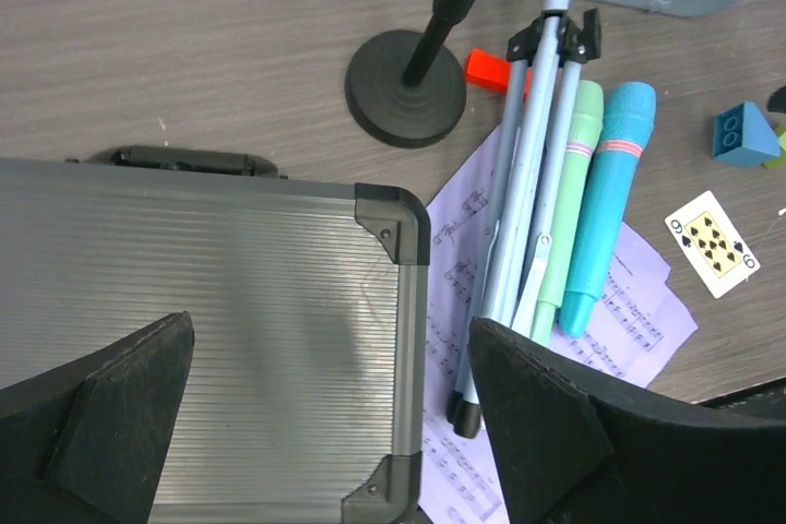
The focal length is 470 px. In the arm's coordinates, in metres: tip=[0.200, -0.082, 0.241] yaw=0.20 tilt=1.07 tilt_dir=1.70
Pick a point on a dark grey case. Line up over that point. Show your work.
Dark grey case: at (26, 246)
Going straight down, the gripper lands at: (301, 336)
Offset right in the picture ≈ -0.153 m
Offset up in the picture ≈ 0.047 m
Picture right, in the arm's axes = (cos(yaw), sin(yaw)) = (cos(0.20), sin(0.20)) = (0.980, 0.199)
Picture up, in the arm's axes = (-sin(yaw), cos(yaw)) = (-0.199, 0.980)
Move = offset right × picture right + offset up × picture up = -0.153 × (0.980, 0.199) + 0.047 × (-0.199, 0.980) = (-0.159, 0.016) m
Goal = tip + move = (0.200, -0.082) + (-0.159, 0.016) = (0.041, -0.066) m
Length of the move = √((-0.159)² + 0.016²) = 0.160 m
Lined up before the move (within 0.02 m)? 0.160 ≥ 0.02, so no
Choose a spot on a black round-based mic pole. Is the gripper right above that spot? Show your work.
Black round-based mic pole: at (403, 82)
Going straight down, the gripper lands at: (301, 336)
Offset right in the picture ≈ 0.088 m
Offset up in the picture ≈ 0.220 m
Picture right, in the arm's axes = (cos(yaw), sin(yaw)) = (cos(0.20), sin(0.20)) = (0.980, 0.199)
Picture up, in the arm's axes = (-sin(yaw), cos(yaw)) = (-0.199, 0.980)
Move = offset right × picture right + offset up × picture up = 0.088 × (0.980, 0.199) + 0.220 × (-0.199, 0.980) = (0.042, 0.233) m
Goal = tip + move = (0.200, -0.082) + (0.042, 0.233) = (0.242, 0.151) m
Length of the move = √(0.042² + 0.233²) = 0.237 m
Lined up (within 0.02 m)? 0.237 ≥ 0.02, so no
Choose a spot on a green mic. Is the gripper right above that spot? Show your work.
Green mic: at (590, 97)
Going straight down, the gripper lands at: (301, 336)
Offset right in the picture ≈ 0.248 m
Offset up in the picture ≈ 0.208 m
Picture right, in the arm's axes = (cos(yaw), sin(yaw)) = (cos(0.20), sin(0.20)) = (0.980, 0.199)
Picture up, in the arm's axes = (-sin(yaw), cos(yaw)) = (-0.199, 0.980)
Move = offset right × picture right + offset up × picture up = 0.248 × (0.980, 0.199) + 0.208 × (-0.199, 0.980) = (0.202, 0.253) m
Goal = tip + move = (0.200, -0.082) + (0.202, 0.253) = (0.402, 0.171) m
Length of the move = √(0.202² + 0.253²) = 0.324 m
Lined up (within 0.02 m)? 0.324 ≥ 0.02, so no
